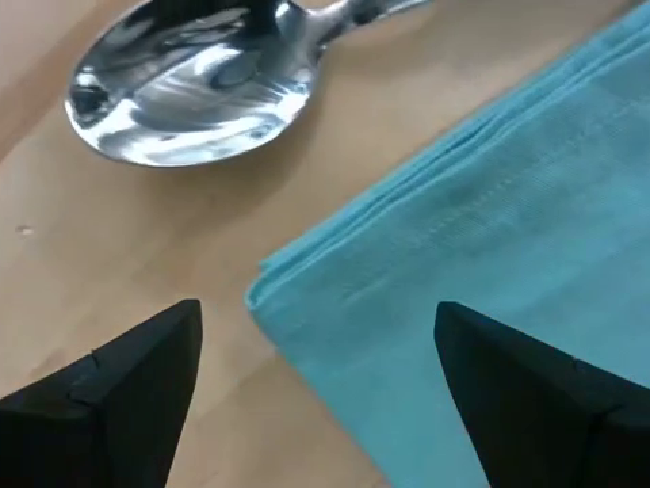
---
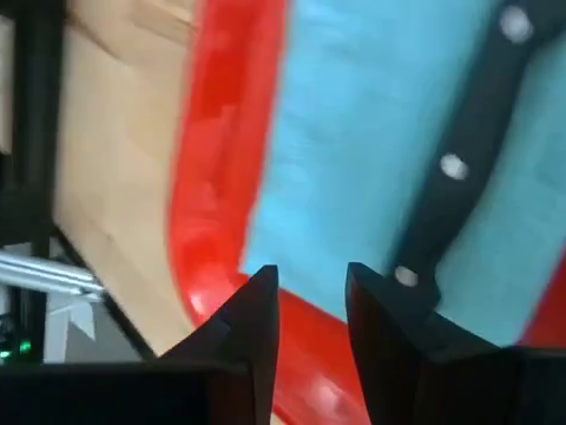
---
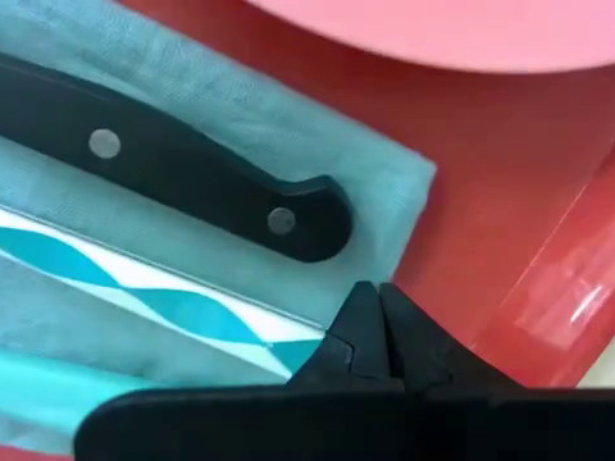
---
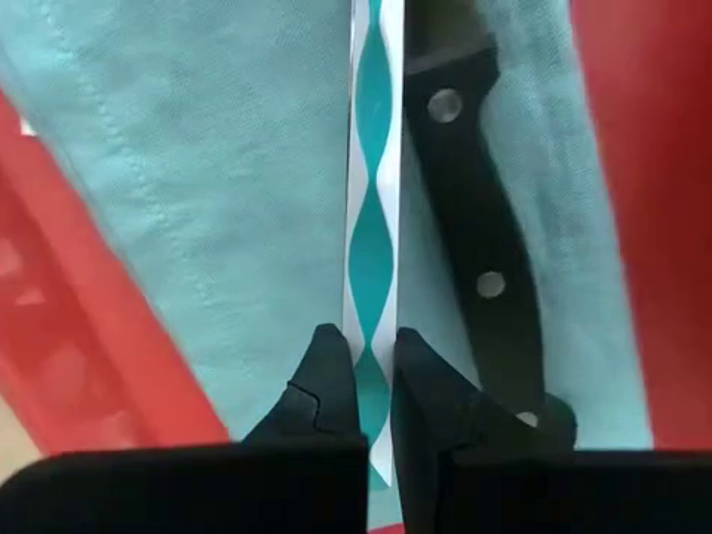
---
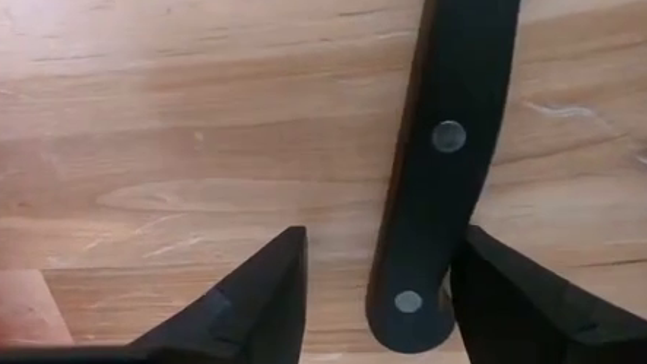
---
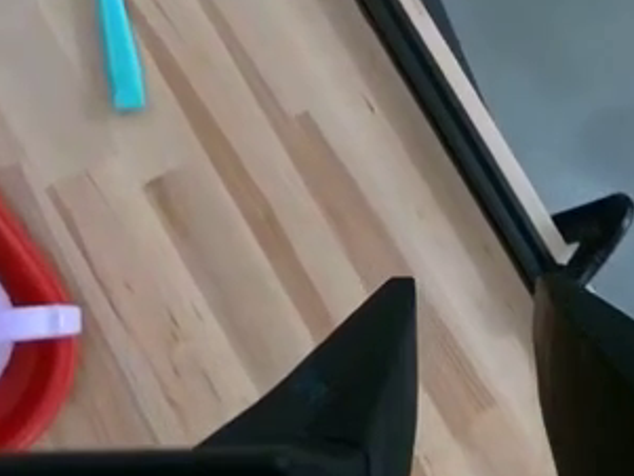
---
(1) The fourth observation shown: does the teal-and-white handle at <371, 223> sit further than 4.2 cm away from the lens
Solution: yes
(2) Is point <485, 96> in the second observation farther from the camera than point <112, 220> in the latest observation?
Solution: no
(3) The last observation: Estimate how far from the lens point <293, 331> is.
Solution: 42.3 cm
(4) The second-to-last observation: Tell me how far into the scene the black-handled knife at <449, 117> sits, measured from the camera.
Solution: 8.4 cm
